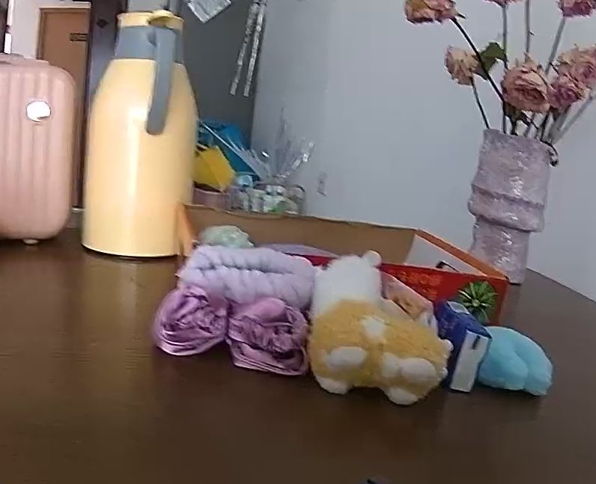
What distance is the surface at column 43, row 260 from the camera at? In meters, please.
0.614 meters
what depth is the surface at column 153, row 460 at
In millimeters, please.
278 millimeters
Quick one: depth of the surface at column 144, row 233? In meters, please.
0.667 meters
